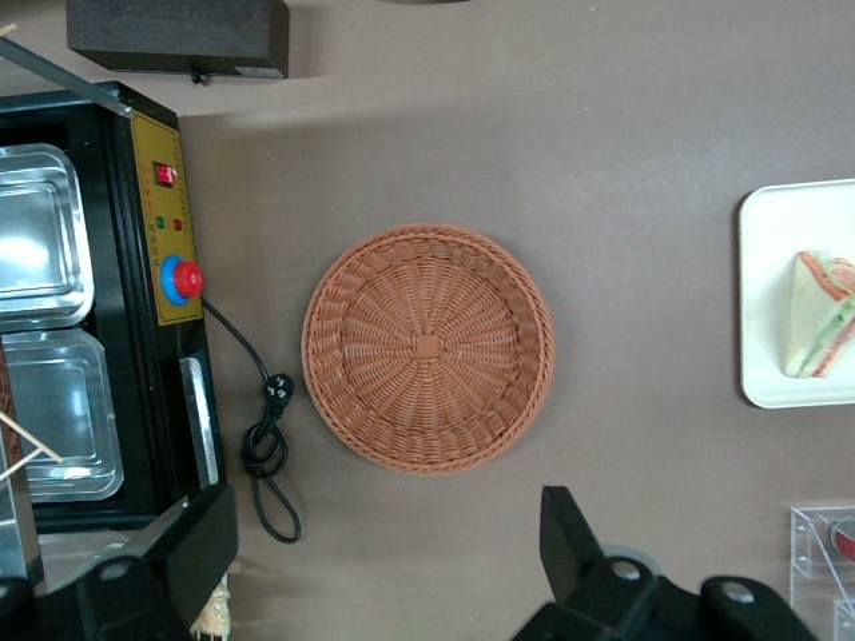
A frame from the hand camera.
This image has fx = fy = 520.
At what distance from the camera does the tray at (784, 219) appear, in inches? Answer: 23.8
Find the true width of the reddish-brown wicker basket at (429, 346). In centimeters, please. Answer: 28.9
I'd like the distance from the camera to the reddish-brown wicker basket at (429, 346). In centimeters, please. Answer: 63.6
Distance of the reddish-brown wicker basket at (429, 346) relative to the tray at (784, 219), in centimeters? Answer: 44.4
